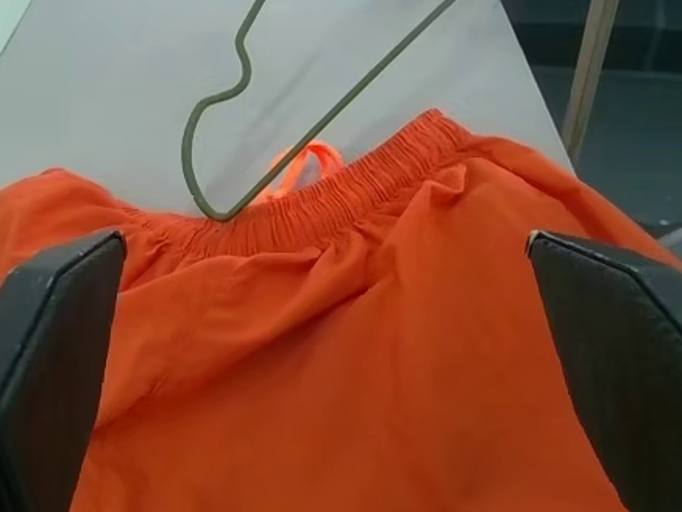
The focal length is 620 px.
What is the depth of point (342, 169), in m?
0.301
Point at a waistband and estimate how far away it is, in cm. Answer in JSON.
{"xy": [301, 219], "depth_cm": 29.0}
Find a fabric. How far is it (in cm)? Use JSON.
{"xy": [333, 387], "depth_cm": 24.4}
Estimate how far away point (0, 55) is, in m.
0.509
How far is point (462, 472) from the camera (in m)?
0.215
